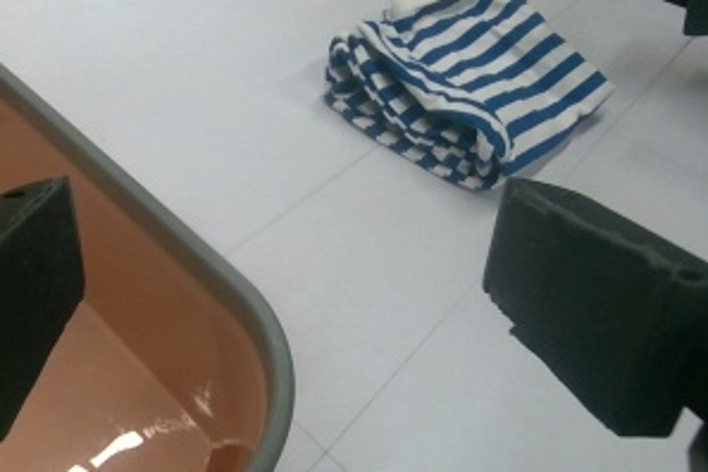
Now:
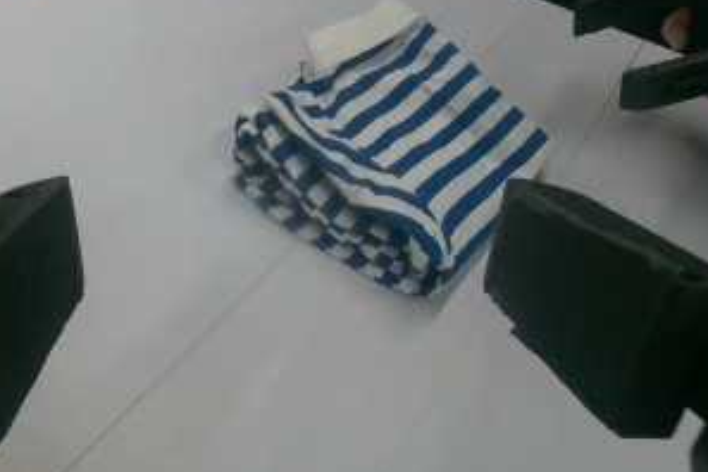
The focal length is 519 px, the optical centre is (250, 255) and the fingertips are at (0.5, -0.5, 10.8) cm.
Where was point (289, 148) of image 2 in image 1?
[375, 65]
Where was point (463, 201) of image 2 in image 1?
[526, 117]
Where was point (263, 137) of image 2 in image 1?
[354, 54]
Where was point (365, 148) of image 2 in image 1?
[441, 72]
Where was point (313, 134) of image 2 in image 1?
[396, 56]
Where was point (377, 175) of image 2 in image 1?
[451, 90]
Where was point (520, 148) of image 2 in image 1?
[580, 86]
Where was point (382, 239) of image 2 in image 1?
[452, 141]
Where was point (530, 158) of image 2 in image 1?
[589, 94]
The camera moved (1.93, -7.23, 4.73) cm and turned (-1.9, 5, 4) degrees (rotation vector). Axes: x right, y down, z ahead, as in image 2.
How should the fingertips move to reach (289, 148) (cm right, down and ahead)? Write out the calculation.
Same point in image 1: (375, 65)
Lens distortion: small
With the camera's turn undone = (375, 65) rotated by (1.9, -5, -4) degrees = (315, 42)
Parallax in y = 42 - 148 = -106 px
Pixels from centre = 42 - 255 = -213 px
Depth = (focal length × move down - pixels from centre × move ahead) / parallax = (519 × (-7.23) - (-213) × 4.73) / (-106) = (-3752.37 - (-1007.49)) / (-106) = -2744.88 / (-106) = 25.9 cm
Right of the camera = (x - centre x) × depth / focal length = (289 - 250) × 25.9 / 519 = 1.9 cm
Down from the camera = (y - centre y) × depth / focal length = (148 - 255) × 25.9 / 519 = -5.3 cm
From the fingertips = (right, down, depth) - fingertips = (1.9, -5.3, 25.9) - (0.5, -0.5, 10.8) = (1.4, -4.8, 15.1) cm
Between the fingers? no
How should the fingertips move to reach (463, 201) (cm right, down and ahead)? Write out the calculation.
Same point in image 1: (526, 117)
Lens distortion: small
With the camera's turn undone = (526, 117) rotated by (1.9, -5, -4) degrees = (462, 88)
Parallax in y = 88 - 201 = -113 px
Pixels from centre = 88 - 255 = -167 px
Depth = (focal length × move down - pixels from centre × move ahead) / parallax = (519 × (-7.23) - (-167) × 4.73) / (-113) = (-3752.37 - (-789.91)) / (-113) = -2962.46 / (-113) = 26.2 cm
Right of the camera = (x - centre x) × depth / focal length = (463 - 250) × 26.2 / 519 = 10.8 cm
Down from the camera = (y - centre y) × depth / focal length = (201 - 255) × 26.2 / 519 = -2.7 cm
From the fingertips = (right, down, depth) - fingertips = (10.8, -2.7, 26.2) - (0.5, -0.5, 10.8) = (10.3, -2.2, 15.4) cm
Between the fingers? no
